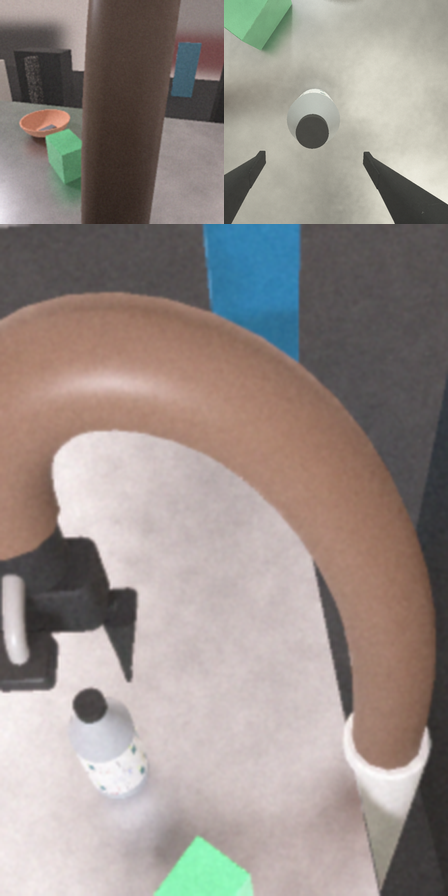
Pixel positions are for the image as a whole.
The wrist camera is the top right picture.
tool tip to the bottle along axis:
1.7 cm
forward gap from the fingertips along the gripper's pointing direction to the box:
10.4 cm
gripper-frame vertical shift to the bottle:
2.4 cm up
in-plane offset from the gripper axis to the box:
8.3 cm to the left / 13.9 cm up
